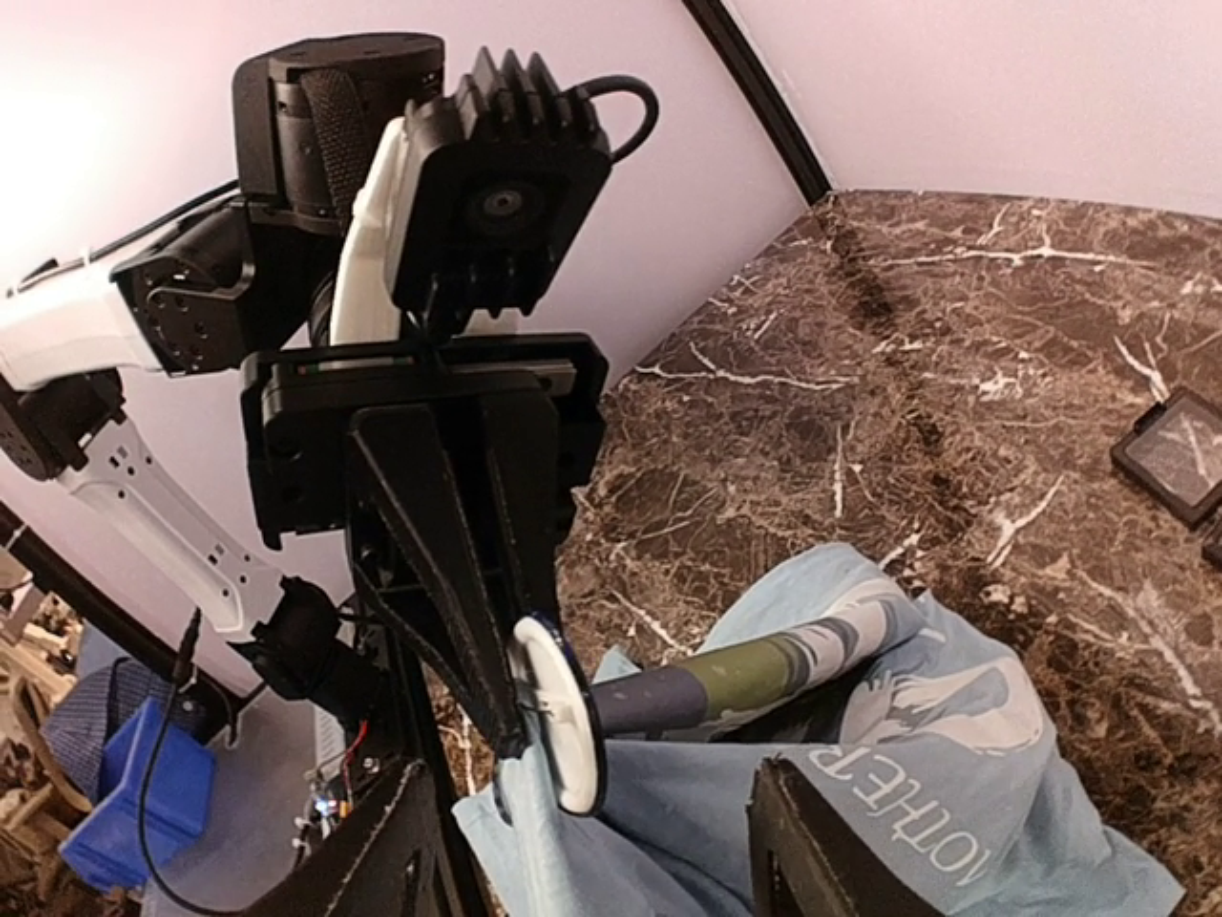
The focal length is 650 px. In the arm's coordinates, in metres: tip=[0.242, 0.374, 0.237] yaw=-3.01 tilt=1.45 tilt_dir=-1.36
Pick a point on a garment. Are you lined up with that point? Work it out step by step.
Garment: at (951, 839)
Where the gripper would land if it went straight down: below the picture
Offset right in the picture: about 0.044 m
Offset up in the picture: about 0.017 m
Picture right, in the arm's axes = (cos(yaw), sin(yaw)) = (cos(-3.01), sin(-3.01)) = (-0.991, -0.131)
Picture up, in the arm's axes = (-sin(yaw), cos(yaw)) = (0.131, -0.991)
Move = offset right * picture right + offset up * picture up = 0.044 * (-0.991, -0.131) + 0.017 * (0.131, -0.991) = (-0.041, -0.023) m
New position = tip + move = (0.242, 0.374) + (-0.041, -0.023) = (0.201, 0.351) m
Distance to move = sqrt((-0.041)^2 + (-0.023)^2) = 0.047 m
Lined up (within 0.02 m)? 0.047 >= 0.02, so no
